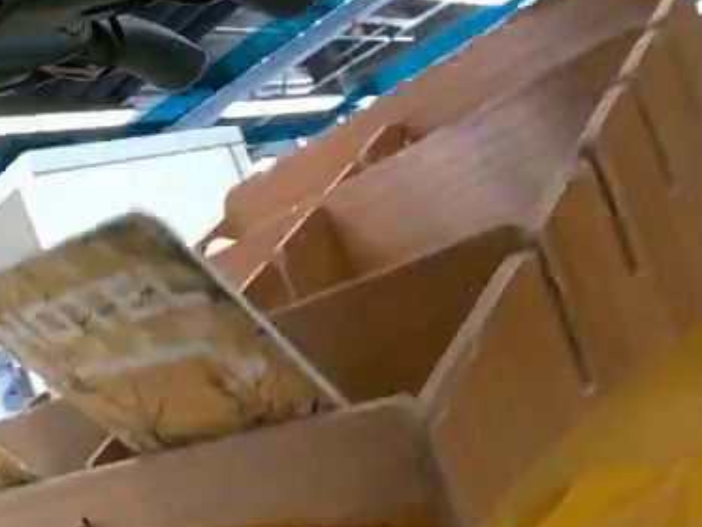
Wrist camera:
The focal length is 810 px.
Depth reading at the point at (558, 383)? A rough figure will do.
It's roughly 11 cm from the lens.
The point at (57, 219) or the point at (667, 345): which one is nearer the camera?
The point at (667, 345) is nearer.
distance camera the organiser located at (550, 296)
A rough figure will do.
That's 11 cm.
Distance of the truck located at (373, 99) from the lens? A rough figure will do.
No truck in view, so I can't say.
